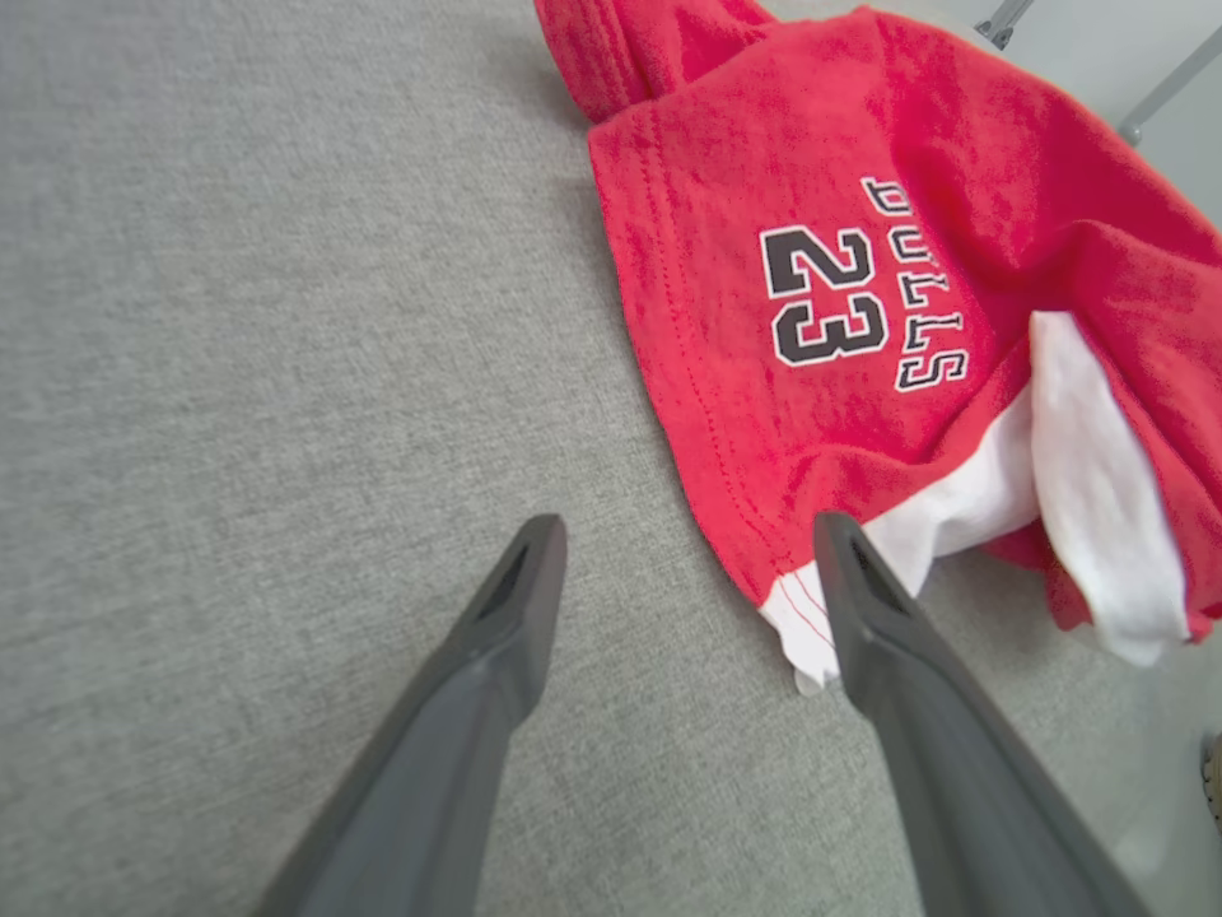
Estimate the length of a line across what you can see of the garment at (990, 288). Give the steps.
Physical span ≈ 15.6 cm
Opposite edges: (648, 387), (1208, 226)
Span in the image = √((1208 − 648)² + (387 − 226)²) = 583 px
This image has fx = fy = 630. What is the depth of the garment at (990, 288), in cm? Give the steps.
Distance = focal length × physical span / span in the image = 630 × 15.6 / 583 = 16.9 cm
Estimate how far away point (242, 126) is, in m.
0.144
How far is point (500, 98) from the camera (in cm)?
18.8
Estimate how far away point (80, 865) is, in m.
0.087
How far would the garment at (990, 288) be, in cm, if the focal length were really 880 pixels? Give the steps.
Distance = focal length × physical span / span in the image = 880 × 15.6 / 583 = 23.5 cm
